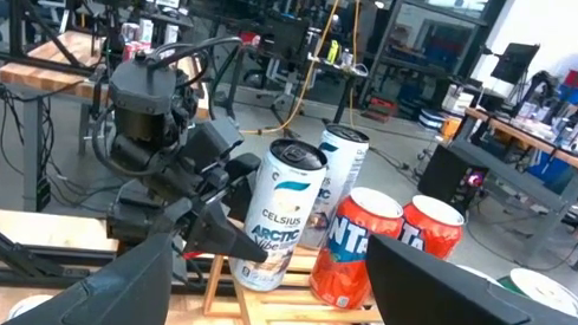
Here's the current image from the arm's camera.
Moving straight along its axis, the tool tip reaches the level of the red can seen at (368,214) after 23 cm.
To center on the red can seen at (368,214), the arm must translate right.
Measured along the approach axis, the fingertips are short of the silver can seen at (344,144) by 33 cm.
Relative to the jaws, the side-to-side position of the silver can seen at (344,144) is 10 cm to the right.
